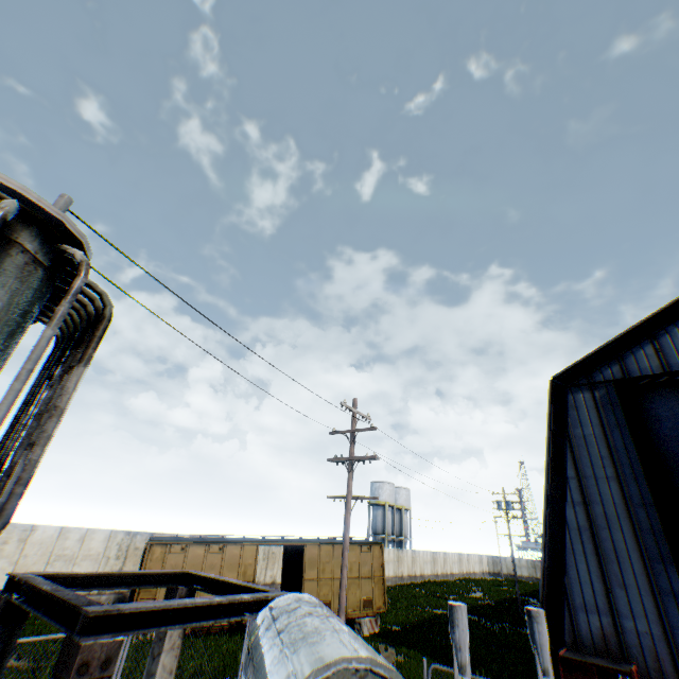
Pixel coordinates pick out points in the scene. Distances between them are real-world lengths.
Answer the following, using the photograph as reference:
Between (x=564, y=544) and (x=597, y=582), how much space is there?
1353mm

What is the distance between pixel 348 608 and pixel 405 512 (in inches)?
1735

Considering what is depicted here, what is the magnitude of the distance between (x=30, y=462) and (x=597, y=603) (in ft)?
55.7

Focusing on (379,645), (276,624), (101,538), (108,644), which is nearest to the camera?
(276,624)

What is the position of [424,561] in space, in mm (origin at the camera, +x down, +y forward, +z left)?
(30607, 46750, -11761)

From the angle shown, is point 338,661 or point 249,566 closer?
point 338,661

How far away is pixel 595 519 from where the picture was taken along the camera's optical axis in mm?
12969

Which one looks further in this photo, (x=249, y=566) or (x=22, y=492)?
(x=249, y=566)

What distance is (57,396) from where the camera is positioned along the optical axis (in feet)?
10.8

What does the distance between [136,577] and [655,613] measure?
15649 mm

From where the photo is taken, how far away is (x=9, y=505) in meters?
2.72

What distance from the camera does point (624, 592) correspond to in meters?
11.7

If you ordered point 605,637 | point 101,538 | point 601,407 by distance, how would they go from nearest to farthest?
point 605,637
point 601,407
point 101,538

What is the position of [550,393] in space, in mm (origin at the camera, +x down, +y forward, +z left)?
(2444, 15484, -9605)

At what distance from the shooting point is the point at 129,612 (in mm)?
3049

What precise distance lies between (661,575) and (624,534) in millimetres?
1348

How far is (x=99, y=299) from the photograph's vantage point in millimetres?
3797

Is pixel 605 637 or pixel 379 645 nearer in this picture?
pixel 605 637

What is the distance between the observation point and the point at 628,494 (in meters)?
12.7

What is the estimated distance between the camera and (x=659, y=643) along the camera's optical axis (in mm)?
10797

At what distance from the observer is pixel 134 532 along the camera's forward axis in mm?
19750

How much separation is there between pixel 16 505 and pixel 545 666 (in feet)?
14.6

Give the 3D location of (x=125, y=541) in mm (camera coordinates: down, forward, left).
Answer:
(11488, 19297, 12151)
